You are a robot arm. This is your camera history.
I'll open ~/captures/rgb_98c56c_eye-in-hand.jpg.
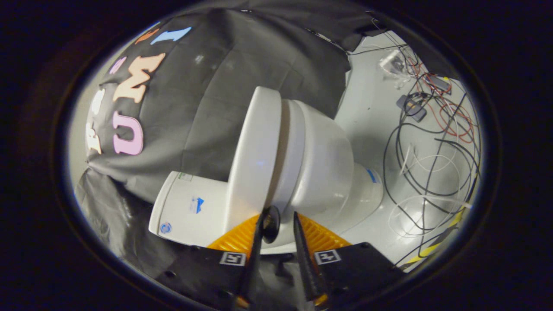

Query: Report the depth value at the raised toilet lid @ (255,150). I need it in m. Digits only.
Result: 0.134
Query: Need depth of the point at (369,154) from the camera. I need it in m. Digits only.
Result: 0.450
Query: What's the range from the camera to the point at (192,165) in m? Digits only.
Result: 0.662
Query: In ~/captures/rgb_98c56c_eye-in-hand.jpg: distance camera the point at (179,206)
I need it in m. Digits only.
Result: 0.370
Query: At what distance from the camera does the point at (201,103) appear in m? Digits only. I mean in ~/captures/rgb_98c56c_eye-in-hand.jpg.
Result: 0.547
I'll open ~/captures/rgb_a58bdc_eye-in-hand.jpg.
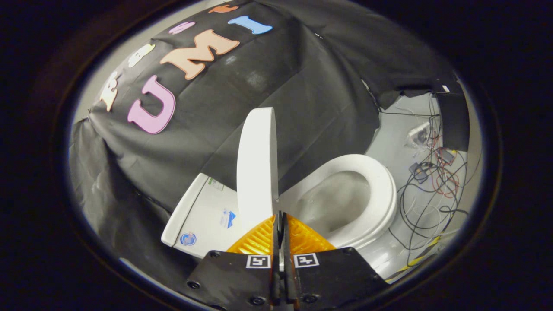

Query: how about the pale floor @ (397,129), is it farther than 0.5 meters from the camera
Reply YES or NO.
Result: YES
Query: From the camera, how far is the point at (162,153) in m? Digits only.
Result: 0.544
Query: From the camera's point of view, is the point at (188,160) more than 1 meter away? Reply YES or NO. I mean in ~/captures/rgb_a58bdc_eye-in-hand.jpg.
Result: NO
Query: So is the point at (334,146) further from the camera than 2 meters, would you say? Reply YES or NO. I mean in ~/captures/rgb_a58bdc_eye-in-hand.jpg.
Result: NO
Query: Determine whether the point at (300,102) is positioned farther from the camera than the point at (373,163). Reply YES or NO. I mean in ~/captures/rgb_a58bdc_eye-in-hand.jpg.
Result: YES
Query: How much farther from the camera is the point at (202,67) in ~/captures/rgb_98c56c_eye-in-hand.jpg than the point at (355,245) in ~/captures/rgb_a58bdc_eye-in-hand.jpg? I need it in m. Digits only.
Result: 0.241
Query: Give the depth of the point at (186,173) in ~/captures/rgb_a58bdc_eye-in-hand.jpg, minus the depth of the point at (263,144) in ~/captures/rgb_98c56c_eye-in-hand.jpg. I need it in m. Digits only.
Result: 0.470
